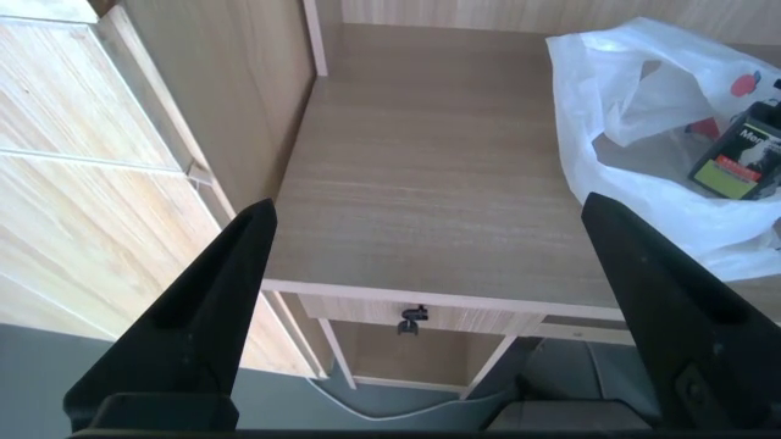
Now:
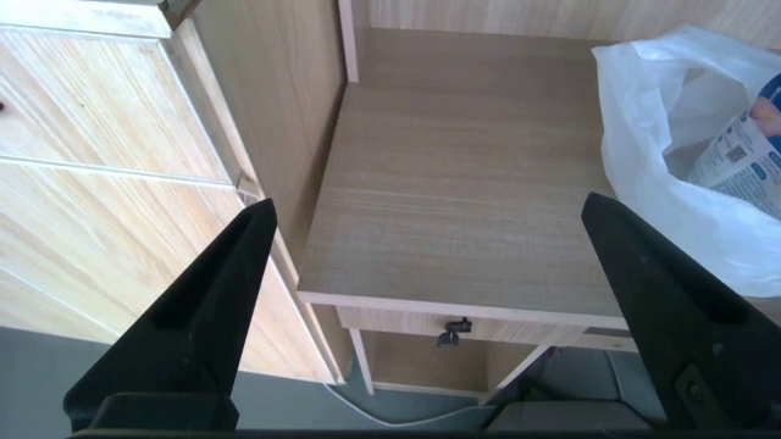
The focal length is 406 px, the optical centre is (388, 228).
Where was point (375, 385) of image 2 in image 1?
[356, 380]
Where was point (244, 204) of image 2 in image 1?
[198, 192]
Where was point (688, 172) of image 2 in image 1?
[647, 163]
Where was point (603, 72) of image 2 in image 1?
[554, 63]
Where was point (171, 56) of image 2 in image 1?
[103, 42]
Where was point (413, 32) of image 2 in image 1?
[385, 27]
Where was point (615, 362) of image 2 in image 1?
[596, 356]
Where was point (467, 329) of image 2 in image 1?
[424, 317]
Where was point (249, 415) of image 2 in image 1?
hidden
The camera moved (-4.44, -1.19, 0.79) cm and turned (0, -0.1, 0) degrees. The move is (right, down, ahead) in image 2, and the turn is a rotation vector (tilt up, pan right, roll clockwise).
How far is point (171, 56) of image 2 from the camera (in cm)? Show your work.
In image 1: (103, 42)
Lens distortion: small
Corrected for the turn = (103, 42) rotated by (0, 0.1, 0) degrees = (104, 42)
Parallax in x = 104 - 171 = -67 px
Pixels from centre = 104 - 388 = -284 px
Depth = (focal length * move right - pixels from centre * move ahead) / parallax = (406 * (-4.44) - (-284) * 0.79) / (-67) = (-1802.64 - (-224.36)) / (-67) = -1578.28 / (-67) = 23.6 cm
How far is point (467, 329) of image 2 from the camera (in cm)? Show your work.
In image 1: (424, 317)
Lens distortion: small
Corrected for the turn = (424, 317) rotated by (0, 0.1, 0) degrees = (425, 317)
Parallax in x = 425 - 467 = -42 px
Pixels from centre = 425 - 388 = 37 px
Depth = (focal length * move right - pixels from centre * move ahead) / parallax = (406 * (-4.44) - 37 * 0.79) / (-42) = (-1802.64 - 29.23) / (-42) = -1831.87 / (-42) = 43.6 cm
